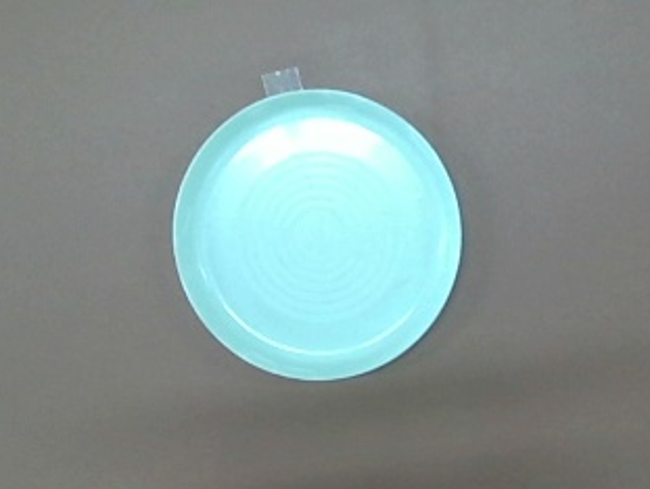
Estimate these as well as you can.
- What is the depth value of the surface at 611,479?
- around 53.1 centimetres
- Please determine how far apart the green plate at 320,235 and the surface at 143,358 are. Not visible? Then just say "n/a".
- around 14.8 centimetres
